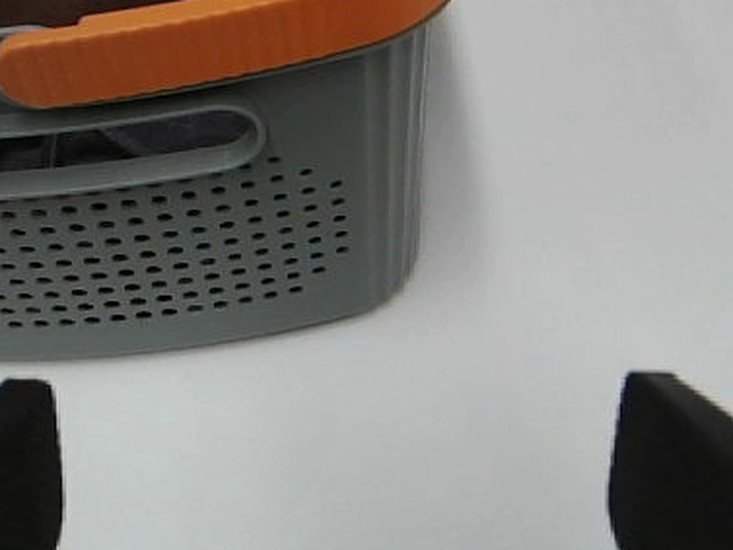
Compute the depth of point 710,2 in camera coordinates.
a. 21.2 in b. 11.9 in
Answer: a
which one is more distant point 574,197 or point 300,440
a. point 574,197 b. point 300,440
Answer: a
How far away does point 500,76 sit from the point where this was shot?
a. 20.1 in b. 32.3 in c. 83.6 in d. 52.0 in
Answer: a
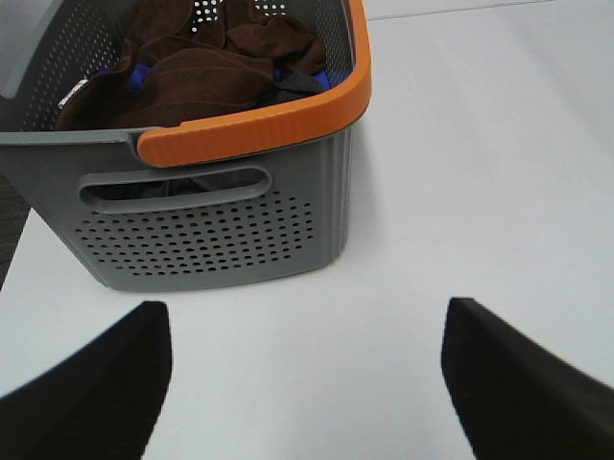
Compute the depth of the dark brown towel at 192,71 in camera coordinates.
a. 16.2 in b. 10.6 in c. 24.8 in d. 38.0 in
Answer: a
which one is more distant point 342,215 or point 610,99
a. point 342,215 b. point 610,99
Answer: b
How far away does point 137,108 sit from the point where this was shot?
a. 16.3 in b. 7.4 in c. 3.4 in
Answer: a
